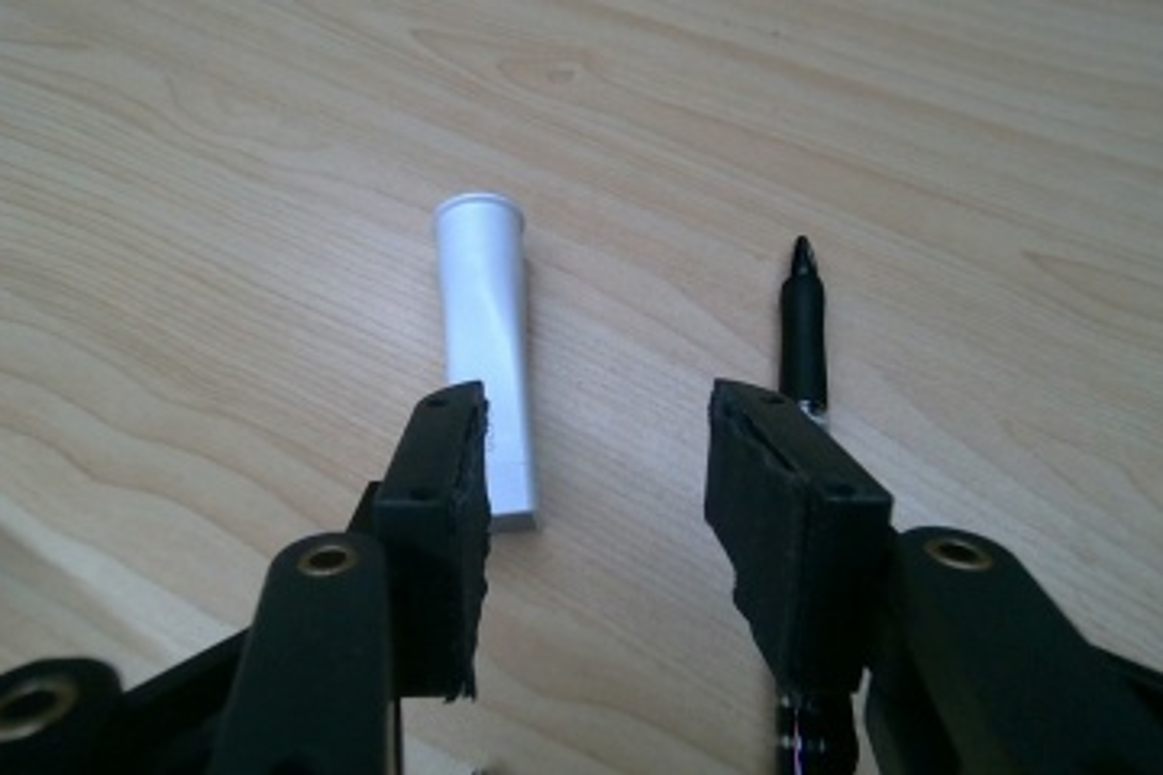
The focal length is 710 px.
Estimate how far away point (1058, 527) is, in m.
0.165
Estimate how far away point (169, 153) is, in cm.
24.3
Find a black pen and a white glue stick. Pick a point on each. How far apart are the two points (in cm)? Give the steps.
Black pen: at (802, 289), depth ~ 18.8 cm
White glue stick: at (479, 221), depth ~ 18.8 cm
Gap in the image plane ~ 8.8 cm
Depth gap = 18.8 - 18.8 = 0.0 cm
Total distance = sqrt(gap in the image plane**2 + depth gap**2) = sqrt(8.8**2 + 0.0**2) = 8.8 cm
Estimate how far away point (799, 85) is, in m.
0.234
